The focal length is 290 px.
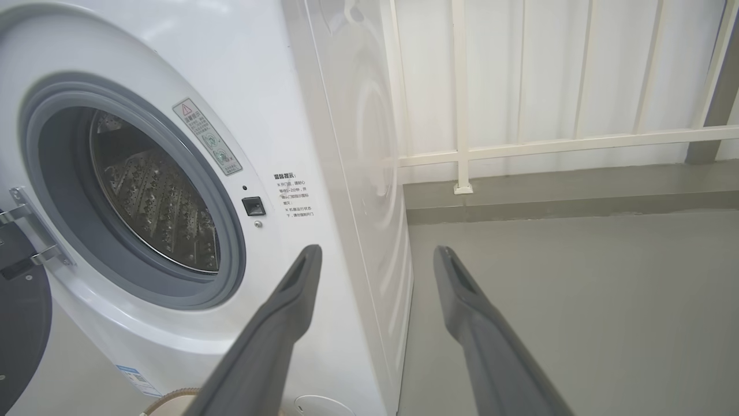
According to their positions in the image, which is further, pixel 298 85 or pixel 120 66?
pixel 120 66

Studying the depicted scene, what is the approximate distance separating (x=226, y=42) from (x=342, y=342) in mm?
346

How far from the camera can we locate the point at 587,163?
1131 mm

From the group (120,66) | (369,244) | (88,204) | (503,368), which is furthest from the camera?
(88,204)

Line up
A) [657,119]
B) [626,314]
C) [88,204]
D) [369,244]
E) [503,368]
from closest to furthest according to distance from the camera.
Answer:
[503,368] < [369,244] < [88,204] < [626,314] < [657,119]

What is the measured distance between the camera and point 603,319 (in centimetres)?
63.6

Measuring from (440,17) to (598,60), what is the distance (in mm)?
528

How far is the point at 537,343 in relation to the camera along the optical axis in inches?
24.26

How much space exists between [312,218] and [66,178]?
421 mm

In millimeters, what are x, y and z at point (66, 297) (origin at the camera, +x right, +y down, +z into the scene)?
(-539, 120, 488)

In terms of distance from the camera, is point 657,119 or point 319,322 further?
point 657,119

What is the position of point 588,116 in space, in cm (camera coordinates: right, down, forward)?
(76.7, -39.9, 96.5)

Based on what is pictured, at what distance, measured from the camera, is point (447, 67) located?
0.983 m

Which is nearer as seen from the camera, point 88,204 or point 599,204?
point 88,204

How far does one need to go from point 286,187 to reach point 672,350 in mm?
795

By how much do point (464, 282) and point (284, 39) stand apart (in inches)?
8.72

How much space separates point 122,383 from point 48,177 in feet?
2.031

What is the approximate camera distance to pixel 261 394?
6.2cm

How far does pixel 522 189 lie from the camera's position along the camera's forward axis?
43.75 inches

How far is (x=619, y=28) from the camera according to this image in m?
0.822

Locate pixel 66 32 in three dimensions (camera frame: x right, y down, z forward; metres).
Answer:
(-0.294, -0.194, 0.258)

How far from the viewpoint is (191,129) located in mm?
287

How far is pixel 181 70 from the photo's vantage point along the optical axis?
23.9 centimetres
